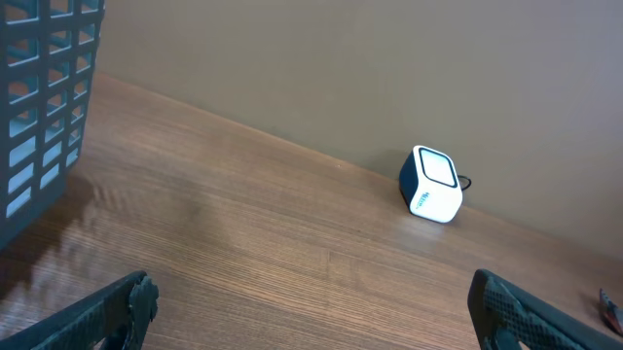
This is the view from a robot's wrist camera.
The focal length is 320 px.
> Pixel column 72, row 48 closer than pixel column 205, row 172?
[A] Yes
[B] No
[A]
> Estimate how far from the lens pixel column 377, row 35 is.
[A] 0.544 m
[B] 1.459 m
[C] 0.890 m
[D] 0.332 m
[A]
> Depth estimate for pixel column 214, row 102, please.
[A] 0.609 m
[B] 1.065 m
[A]
> Guess how far pixel column 121, row 139 is from the lens.
[A] 0.288 m
[B] 0.193 m
[C] 0.430 m
[C]
> How far away from the viewer does pixel column 29, row 307 sit?
[A] 0.147 m
[B] 0.098 m
[C] 0.222 m
[D] 0.065 m
[C]
> For this image, determine the depth of pixel column 430, row 293.
[A] 0.391 m
[B] 0.190 m
[A]
> Can you measure pixel column 430, row 293 to pixel column 29, row 307?
[A] 0.092 m
[B] 0.803 m
[C] 0.189 m
[D] 0.390 m
[D]
